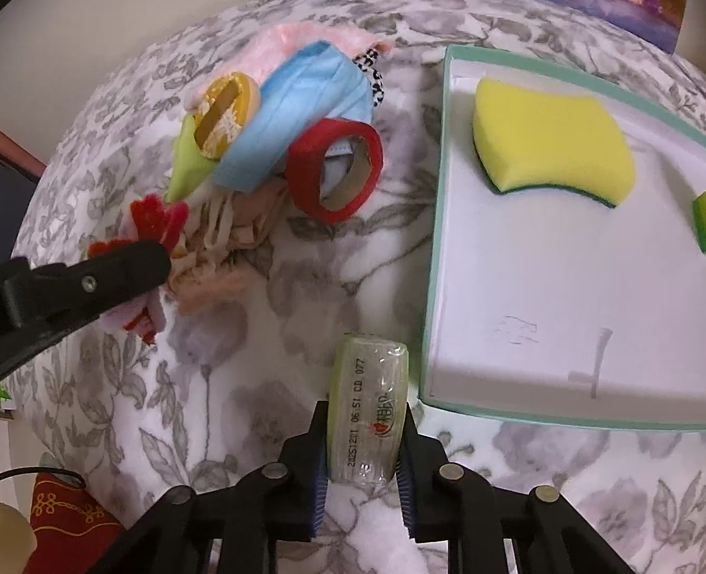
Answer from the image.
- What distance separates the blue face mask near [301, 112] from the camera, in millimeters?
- The depth of the blue face mask near [301, 112] is 134 mm.
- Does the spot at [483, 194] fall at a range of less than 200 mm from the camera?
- yes
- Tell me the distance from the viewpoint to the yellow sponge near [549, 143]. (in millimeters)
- In this image, the depth of the yellow sponge near [549, 143] is roughly 133 mm.
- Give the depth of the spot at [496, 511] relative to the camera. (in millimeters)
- From the lens, the spot at [496, 511] is about 55 mm away.
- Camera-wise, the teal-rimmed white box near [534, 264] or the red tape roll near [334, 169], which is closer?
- Comparing how far the teal-rimmed white box near [534, 264] and the red tape roll near [334, 169] are from the camera, the nearer is the teal-rimmed white box.
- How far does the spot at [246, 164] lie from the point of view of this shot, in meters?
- From the lens, the spot at [246, 164] is about 0.135 m away.
